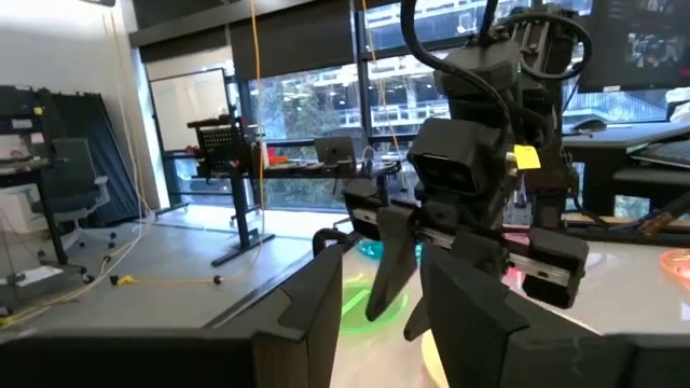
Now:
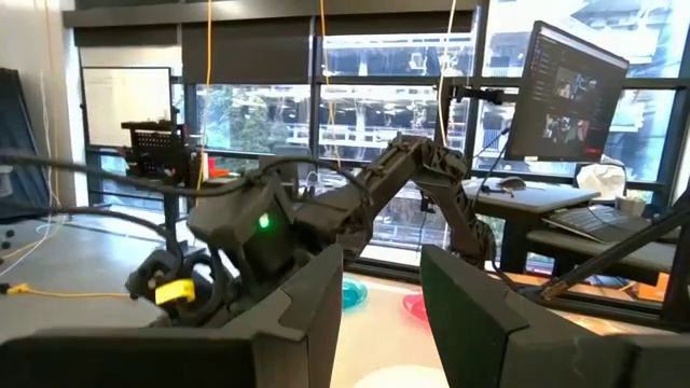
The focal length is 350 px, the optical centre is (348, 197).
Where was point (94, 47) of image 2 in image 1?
[157, 61]
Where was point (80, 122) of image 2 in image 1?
[154, 131]
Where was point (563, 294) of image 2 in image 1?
[664, 229]
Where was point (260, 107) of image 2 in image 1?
[310, 97]
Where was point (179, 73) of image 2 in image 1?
[232, 73]
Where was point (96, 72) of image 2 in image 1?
[162, 83]
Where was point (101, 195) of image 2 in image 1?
[179, 196]
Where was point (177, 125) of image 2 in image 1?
[235, 118]
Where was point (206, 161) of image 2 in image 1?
[265, 149]
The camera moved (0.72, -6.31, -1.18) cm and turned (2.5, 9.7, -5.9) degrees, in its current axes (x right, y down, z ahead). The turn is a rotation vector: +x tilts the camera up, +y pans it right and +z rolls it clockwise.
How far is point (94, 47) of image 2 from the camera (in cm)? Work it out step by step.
Same point in image 1: (157, 61)
Lens distortion: small
With the camera's turn undone = (157, 61) rotated by (-2.5, -9.7, 5.9) degrees = (93, 40)
Disparity in y = 40 - 47 = -7 px, too small to triangulate
Depth by eye: about 367.6 cm
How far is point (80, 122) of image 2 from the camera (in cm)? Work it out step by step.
Same point in image 1: (154, 131)
Lens distortion: small
With the camera's turn undone = (154, 131) rotated by (-2.5, -9.7, 5.9) degrees = (78, 115)
Disparity in y = 115 - 122 = -7 px, too small to triangulate
Depth by eye: about 371.2 cm
